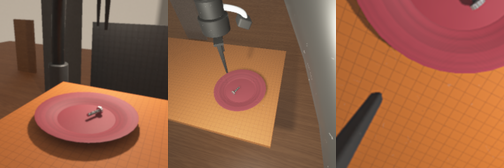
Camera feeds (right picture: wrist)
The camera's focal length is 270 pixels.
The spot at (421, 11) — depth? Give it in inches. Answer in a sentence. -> The range from the camera to the spot at (421, 11) is 12.7in.
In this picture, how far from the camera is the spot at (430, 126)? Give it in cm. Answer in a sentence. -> The spot at (430, 126) has a depth from the camera of 41.6cm.
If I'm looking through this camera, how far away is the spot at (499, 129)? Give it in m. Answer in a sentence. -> The spot at (499, 129) has a depth from the camera of 0.395m.
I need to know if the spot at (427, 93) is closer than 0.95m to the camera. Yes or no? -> Yes
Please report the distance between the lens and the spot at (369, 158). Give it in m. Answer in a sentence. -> The spot at (369, 158) has a depth from the camera of 0.474m.
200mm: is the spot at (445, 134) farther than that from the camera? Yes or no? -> Yes
